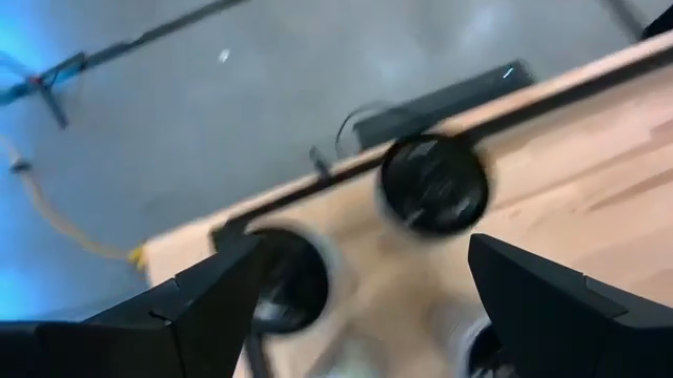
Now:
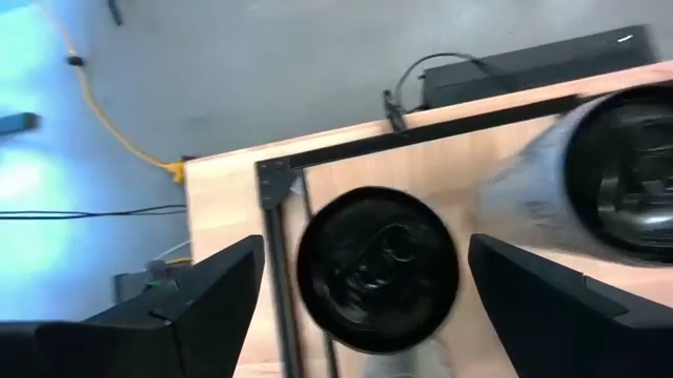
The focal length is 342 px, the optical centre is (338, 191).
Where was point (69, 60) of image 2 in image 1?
[16, 168]
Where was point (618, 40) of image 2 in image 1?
[503, 76]
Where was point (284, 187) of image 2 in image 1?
hidden
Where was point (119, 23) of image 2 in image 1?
[64, 124]
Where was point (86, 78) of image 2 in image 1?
[34, 182]
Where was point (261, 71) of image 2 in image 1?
[211, 147]
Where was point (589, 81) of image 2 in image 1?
[470, 112]
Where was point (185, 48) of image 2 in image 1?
[134, 137]
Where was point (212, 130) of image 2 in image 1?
[170, 210]
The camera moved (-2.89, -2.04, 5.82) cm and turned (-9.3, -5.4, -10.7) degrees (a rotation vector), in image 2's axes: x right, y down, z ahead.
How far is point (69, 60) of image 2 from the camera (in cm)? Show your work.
In image 1: (16, 168)
Lens distortion: small
Without the rotation = (16, 168) rotated by (9.3, 5.4, 10.7) degrees = (76, 61)
Parallax in x = 76 - 69 = 7 px, too small to triangulate
Depth: about 161.5 cm
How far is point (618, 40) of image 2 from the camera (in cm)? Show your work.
In image 1: (503, 76)
Lens distortion: small
Without the rotation = (503, 76) rotated by (9.3, 5.4, 10.7) degrees = (584, 43)
Parallax in x = 584 - 618 = -34 px
Pixels from centre = 584 - 338 = 246 px
Depth = (focal length * move right - pixels from centre * move ahead) / parallax = (342 * (-2.89) - 246 * 5.82) / (-34) = (-988.38 - 1431.72) / (-34) = -2420.1 / (-34) = 71.2 cm
